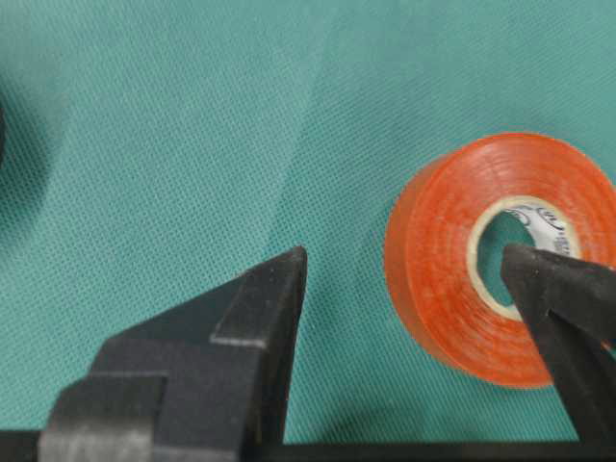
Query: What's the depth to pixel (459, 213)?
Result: 180 mm
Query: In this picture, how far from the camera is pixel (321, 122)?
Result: 193 mm
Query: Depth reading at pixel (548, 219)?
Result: 191 mm
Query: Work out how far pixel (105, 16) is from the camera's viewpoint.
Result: 182 mm
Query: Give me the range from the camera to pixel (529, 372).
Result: 181 mm
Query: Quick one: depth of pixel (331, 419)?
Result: 187 mm
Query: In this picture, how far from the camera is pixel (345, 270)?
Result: 191 mm
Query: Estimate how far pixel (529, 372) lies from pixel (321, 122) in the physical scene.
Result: 96 mm
